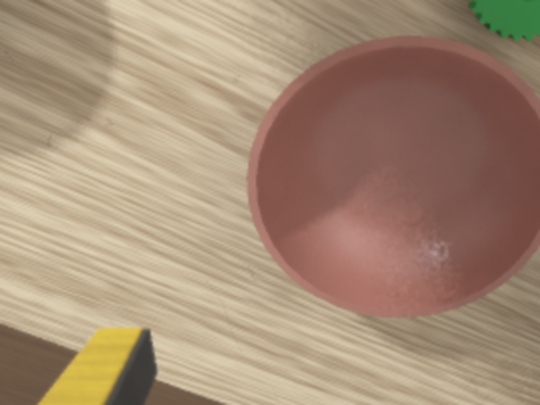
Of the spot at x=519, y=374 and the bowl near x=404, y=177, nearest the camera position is the bowl near x=404, y=177.
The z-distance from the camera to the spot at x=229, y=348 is 26.1 cm.
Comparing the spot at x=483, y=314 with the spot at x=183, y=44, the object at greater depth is the spot at x=483, y=314.
